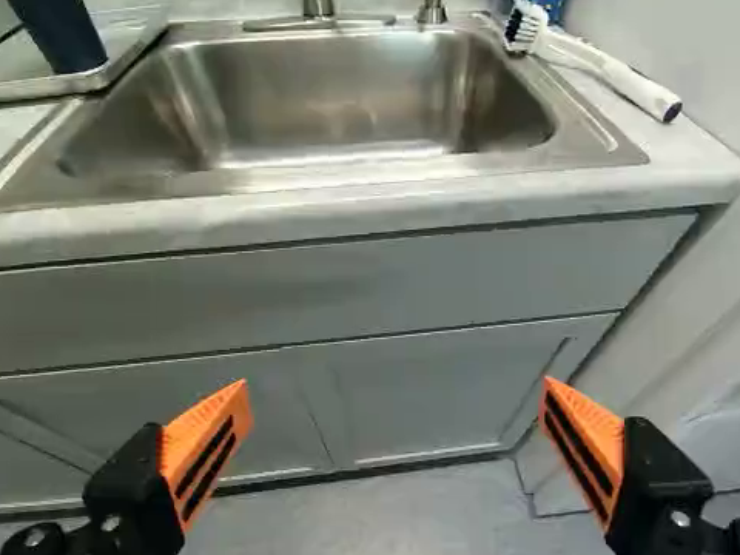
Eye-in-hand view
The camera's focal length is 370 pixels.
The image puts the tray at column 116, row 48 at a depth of 56.6 cm.
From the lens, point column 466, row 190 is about 32.4 cm away.
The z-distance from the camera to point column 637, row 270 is 41.1 cm.
